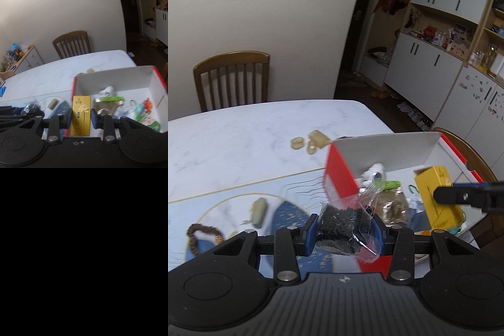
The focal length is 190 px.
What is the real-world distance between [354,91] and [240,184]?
242.9 cm

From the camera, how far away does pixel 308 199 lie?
1.137 feet

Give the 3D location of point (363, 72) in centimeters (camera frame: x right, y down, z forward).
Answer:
(42.7, -153.2, 283.4)

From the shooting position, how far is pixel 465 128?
1.60 m

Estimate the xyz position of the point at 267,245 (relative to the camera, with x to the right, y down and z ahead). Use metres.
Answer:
(-0.035, 0.039, 0.089)

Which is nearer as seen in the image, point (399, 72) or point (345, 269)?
point (345, 269)

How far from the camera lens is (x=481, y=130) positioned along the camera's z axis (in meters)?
1.44

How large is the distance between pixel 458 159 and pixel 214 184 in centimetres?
50.7

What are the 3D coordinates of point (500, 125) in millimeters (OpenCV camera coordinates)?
(1455, -389, 1234)

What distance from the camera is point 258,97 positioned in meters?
1.09

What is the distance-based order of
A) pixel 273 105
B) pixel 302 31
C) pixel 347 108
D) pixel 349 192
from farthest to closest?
pixel 302 31 > pixel 347 108 > pixel 273 105 > pixel 349 192

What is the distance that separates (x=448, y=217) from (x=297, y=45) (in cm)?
122.2

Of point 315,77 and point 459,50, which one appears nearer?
point 315,77

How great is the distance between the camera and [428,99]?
6.293 feet

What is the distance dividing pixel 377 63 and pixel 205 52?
236.4 centimetres

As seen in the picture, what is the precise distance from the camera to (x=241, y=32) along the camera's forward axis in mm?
786

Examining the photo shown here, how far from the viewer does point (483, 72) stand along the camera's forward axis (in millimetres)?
1254

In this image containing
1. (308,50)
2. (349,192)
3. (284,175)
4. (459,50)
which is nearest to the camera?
(349,192)

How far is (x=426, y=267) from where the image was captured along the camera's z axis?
0.932 feet

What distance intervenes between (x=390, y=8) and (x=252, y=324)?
3288 millimetres

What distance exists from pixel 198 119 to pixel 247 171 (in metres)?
0.28

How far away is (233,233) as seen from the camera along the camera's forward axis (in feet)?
0.89

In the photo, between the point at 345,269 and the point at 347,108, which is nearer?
the point at 345,269
